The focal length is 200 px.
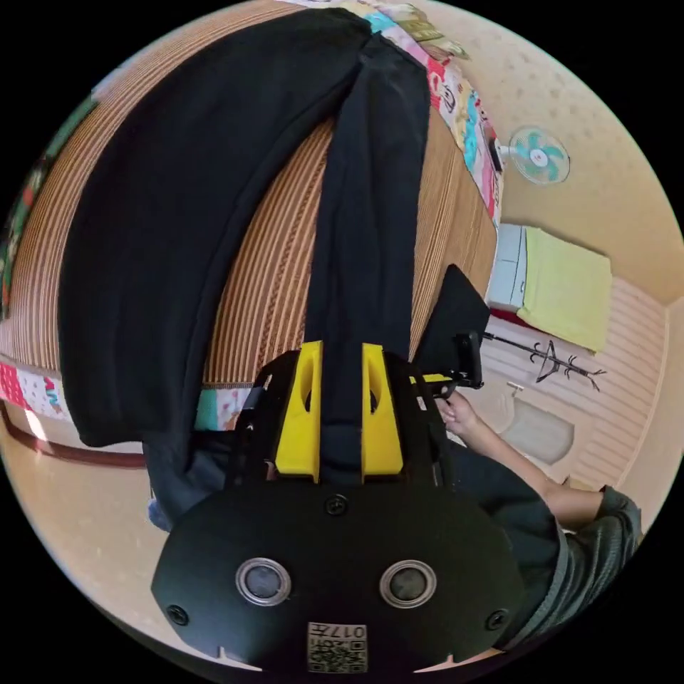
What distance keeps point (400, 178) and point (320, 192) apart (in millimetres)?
177

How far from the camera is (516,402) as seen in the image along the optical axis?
1709mm

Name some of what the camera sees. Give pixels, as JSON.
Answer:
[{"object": "coat stand", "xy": [548, 357]}, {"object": "striped bamboo mat", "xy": [278, 270]}, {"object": "black pants", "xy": [214, 214]}, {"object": "wall fan", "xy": [539, 155]}]

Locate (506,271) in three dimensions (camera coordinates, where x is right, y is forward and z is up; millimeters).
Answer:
(1524, 1435, 730)

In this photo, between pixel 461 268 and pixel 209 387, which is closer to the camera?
pixel 209 387

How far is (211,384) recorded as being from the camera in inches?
8.85

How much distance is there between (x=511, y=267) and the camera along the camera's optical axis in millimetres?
1400

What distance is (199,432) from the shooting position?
222mm

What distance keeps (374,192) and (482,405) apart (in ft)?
8.353

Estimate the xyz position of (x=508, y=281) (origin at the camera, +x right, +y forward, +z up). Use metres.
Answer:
(1.526, 1.438, 0.638)

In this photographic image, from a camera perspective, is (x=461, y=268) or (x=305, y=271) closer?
(x=305, y=271)

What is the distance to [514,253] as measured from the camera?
135.2 centimetres

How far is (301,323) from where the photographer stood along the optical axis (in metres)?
0.287

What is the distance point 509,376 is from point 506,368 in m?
0.104

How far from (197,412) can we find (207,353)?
0.273ft

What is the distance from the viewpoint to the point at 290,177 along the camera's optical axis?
186 mm

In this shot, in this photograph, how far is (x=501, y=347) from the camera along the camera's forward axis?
1.818 m
